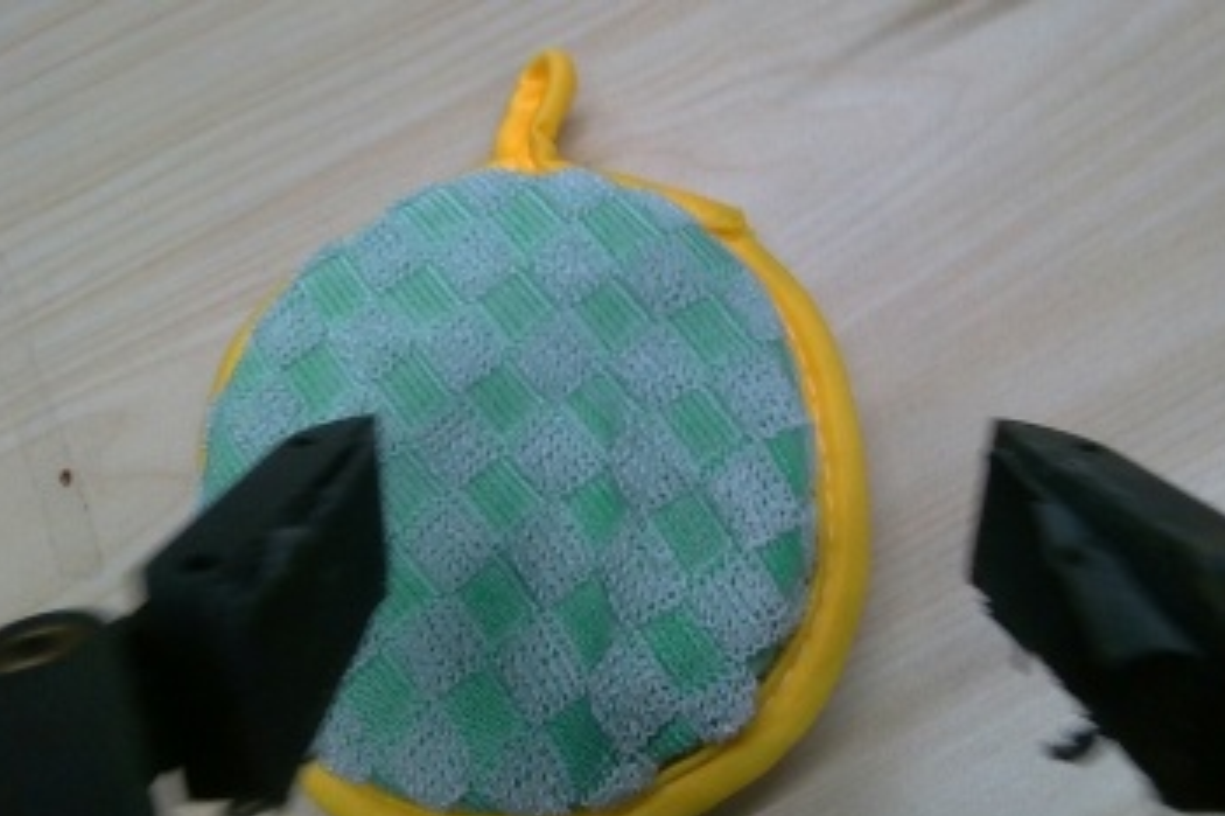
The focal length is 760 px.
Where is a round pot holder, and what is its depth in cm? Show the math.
Pixel: (572, 341)
Edge pixels: (308, 261), (762, 771)
Size in the image = √((762 − 308)² + (771 − 261)²) = 683 px
Real size ≈ 11.1 cm
Depth = focal length × real size / size in the image = 760 × 11.1 / 683 = 12.4 cm
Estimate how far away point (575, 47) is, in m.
0.18
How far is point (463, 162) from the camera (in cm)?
17.1
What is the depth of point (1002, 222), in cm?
15.3
